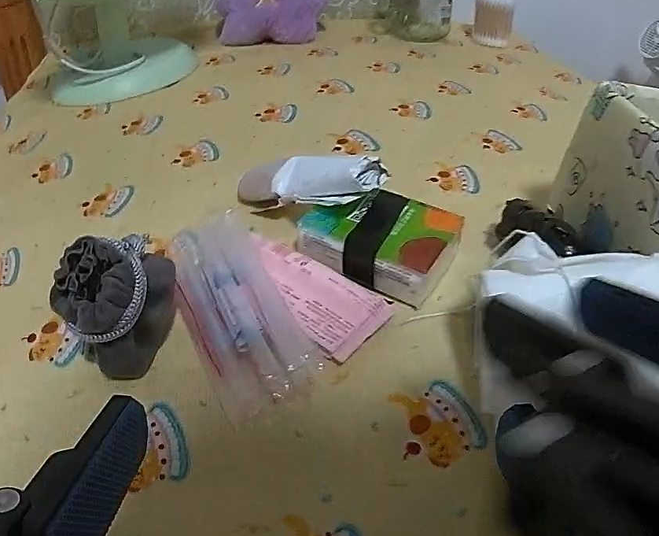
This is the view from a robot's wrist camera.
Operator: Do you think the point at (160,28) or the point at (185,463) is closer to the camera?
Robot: the point at (185,463)
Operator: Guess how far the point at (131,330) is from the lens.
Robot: 17.9 cm
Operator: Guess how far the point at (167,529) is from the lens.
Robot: 14.8 cm
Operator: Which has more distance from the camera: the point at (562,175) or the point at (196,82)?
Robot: the point at (196,82)
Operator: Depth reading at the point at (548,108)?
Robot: 42.7 cm
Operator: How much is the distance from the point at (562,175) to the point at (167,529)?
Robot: 26.5 cm
